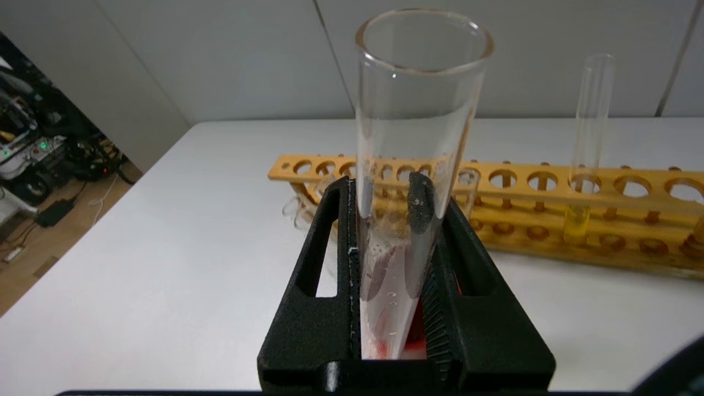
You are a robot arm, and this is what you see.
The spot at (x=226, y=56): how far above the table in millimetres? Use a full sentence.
The spot at (x=226, y=56) is 135 millimetres above the table.
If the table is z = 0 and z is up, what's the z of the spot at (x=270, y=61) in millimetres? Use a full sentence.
Measured up from the table, the spot at (x=270, y=61) is at 116 millimetres.
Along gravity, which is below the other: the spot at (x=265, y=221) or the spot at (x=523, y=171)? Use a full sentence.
Of the spot at (x=265, y=221) and the spot at (x=523, y=171), the spot at (x=265, y=221) is lower.
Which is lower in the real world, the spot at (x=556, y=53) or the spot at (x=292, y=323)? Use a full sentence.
Of the spot at (x=556, y=53) and the spot at (x=292, y=323), the spot at (x=556, y=53) is lower.
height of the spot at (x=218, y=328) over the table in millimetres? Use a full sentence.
Relative to the table, the height of the spot at (x=218, y=328) is 0 millimetres.
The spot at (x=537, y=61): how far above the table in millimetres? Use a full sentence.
Relative to the table, the height of the spot at (x=537, y=61) is 82 millimetres.
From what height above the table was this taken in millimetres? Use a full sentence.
The lens's height over the table is 311 millimetres.
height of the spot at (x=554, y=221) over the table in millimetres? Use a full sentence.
Relative to the table, the height of the spot at (x=554, y=221) is 16 millimetres.
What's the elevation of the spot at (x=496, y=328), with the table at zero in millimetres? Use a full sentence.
Relative to the table, the height of the spot at (x=496, y=328) is 233 millimetres.
